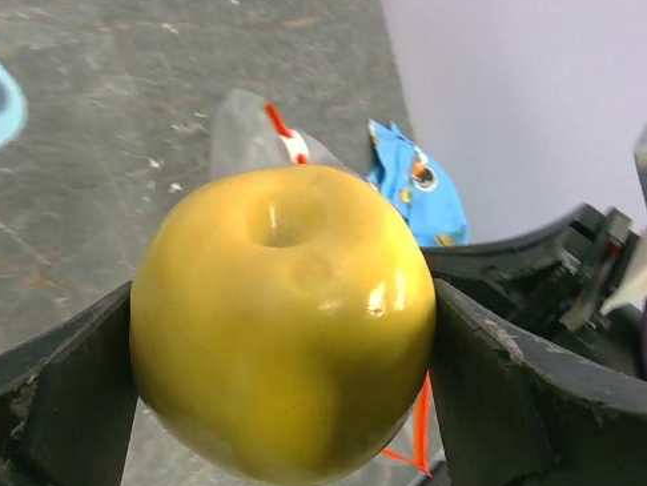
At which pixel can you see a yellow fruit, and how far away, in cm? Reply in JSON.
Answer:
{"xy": [282, 320], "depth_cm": 9.5}

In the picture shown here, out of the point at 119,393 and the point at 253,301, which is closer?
the point at 253,301

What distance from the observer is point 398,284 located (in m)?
0.106

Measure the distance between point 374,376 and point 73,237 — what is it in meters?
0.280

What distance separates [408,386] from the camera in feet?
0.355

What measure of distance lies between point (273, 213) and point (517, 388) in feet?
0.189

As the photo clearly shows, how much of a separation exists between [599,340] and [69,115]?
1.086 feet

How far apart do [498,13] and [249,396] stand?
804mm

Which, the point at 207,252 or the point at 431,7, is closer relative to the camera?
the point at 207,252

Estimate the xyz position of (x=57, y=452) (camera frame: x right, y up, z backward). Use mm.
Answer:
(-47, -37, -89)

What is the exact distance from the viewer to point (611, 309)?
233mm

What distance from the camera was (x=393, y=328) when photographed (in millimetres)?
102

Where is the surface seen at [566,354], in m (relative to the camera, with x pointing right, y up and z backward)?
(0.042, -0.019, -0.094)

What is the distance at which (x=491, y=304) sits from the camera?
0.254 meters

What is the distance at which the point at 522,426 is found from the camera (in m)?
0.090

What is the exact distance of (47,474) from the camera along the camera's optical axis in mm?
86

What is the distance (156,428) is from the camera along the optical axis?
1.139ft

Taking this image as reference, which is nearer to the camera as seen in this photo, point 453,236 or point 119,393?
point 119,393
